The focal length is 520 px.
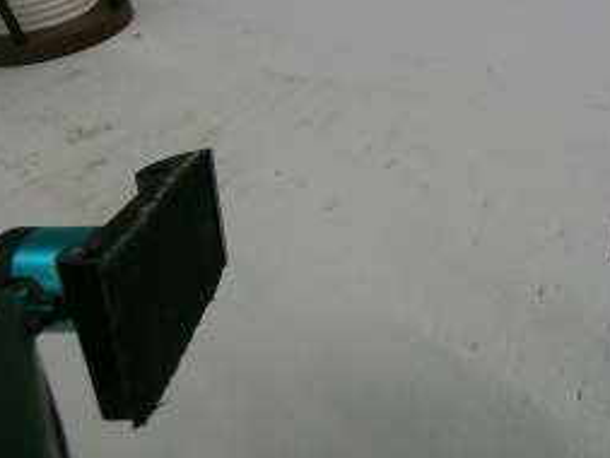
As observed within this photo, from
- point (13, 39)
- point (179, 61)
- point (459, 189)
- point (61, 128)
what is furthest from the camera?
point (13, 39)

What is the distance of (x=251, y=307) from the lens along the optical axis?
0.547 feet

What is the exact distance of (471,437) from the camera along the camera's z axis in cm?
12.4

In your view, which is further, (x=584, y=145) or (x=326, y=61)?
(x=326, y=61)

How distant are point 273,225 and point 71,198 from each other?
0.295 feet

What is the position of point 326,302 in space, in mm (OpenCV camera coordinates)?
(7, 22, 162)

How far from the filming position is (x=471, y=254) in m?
0.17

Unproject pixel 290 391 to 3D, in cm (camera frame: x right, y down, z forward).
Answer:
(-0.3, 4.3, 14.3)

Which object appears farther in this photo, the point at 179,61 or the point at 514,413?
the point at 179,61

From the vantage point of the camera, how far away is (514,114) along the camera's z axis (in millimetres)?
217

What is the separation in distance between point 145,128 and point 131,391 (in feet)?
0.66

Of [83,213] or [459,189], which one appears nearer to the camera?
[459,189]

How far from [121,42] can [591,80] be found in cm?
27.7

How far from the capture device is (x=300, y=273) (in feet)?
0.57

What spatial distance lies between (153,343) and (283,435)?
0.219 feet

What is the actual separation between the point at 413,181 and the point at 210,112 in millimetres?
114

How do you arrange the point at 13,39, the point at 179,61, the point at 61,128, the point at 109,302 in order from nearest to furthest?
the point at 109,302 < the point at 61,128 < the point at 179,61 < the point at 13,39

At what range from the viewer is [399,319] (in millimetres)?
152

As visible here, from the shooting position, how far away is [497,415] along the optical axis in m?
0.13

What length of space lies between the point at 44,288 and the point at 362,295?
99 millimetres

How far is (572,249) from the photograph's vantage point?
15.8cm

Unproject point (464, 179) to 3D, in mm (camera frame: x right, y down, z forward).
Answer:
(60, -19, 191)

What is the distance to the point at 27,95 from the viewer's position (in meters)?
0.31
